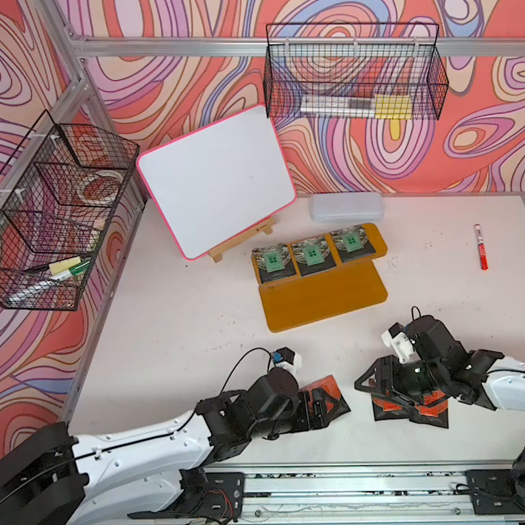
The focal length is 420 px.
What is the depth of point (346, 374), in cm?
89.2
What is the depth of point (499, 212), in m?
1.198
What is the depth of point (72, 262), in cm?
74.1
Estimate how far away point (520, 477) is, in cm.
66.7
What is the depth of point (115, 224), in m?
1.141
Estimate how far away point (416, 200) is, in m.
1.198
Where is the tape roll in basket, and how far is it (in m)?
(94, 188), 0.889 m
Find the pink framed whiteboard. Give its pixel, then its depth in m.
(243, 177), 1.045 m
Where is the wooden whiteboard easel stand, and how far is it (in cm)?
(216, 253), 103.7 cm
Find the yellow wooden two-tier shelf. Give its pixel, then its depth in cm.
(300, 293), 101.6 cm
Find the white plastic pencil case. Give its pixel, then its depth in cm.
(326, 207), 120.1 cm
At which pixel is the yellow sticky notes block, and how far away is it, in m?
(391, 102), 0.922 m
